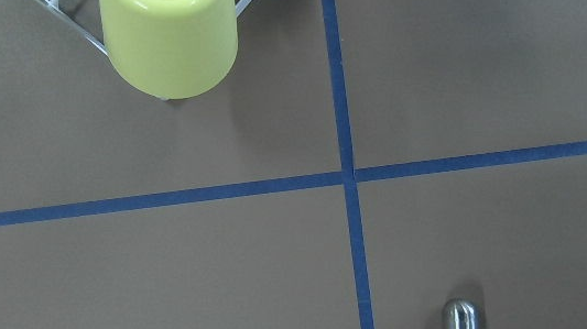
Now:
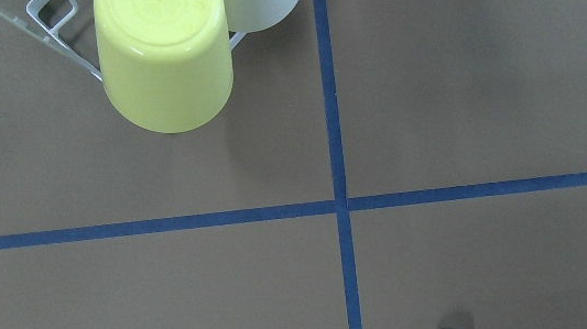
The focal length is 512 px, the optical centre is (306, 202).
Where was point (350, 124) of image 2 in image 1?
[357, 94]
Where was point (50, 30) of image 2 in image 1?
[50, 0]
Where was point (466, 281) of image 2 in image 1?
[476, 251]
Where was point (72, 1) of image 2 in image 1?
out of view
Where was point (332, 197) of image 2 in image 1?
[339, 168]
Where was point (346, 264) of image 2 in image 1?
[354, 236]
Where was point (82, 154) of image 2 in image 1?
[84, 128]
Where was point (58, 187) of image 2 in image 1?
[61, 161]
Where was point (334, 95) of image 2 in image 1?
[339, 64]
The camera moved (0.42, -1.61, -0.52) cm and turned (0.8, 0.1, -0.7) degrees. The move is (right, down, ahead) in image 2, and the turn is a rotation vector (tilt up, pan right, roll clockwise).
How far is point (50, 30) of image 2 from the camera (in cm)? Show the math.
Match in image 1: (50, 0)
Lens distortion: small
With the camera's turn undone = (50, 0) rotated by (-0.8, -0.1, 0.7) degrees = (53, 5)
Parallax in y = 5 - 30 = -25 px
Pixels from centre = 5 - 202 = -197 px
Depth = (focal length × move down - pixels from centre × move ahead) / parallax = (512 × (-1.61) - (-197) × (-0.52)) / (-25) = (-824.32 - 102.44) / (-25) = -926.76 / (-25) = 37.1 cm
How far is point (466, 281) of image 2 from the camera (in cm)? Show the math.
Match in image 1: (476, 251)
Lens distortion: small
With the camera's turn undone = (476, 251) rotated by (-0.8, -0.1, 0.7) degrees = (475, 260)
Parallax in y = 260 - 281 = -21 px
Pixels from centre = 260 - 202 = 58 px
Depth = (focal length × move down - pixels from centre × move ahead) / parallax = (512 × (-1.61) - 58 × (-0.52)) / (-21) = (-824.32 - (-30.16)) / (-21) = -794.16 / (-21) = 37.8 cm
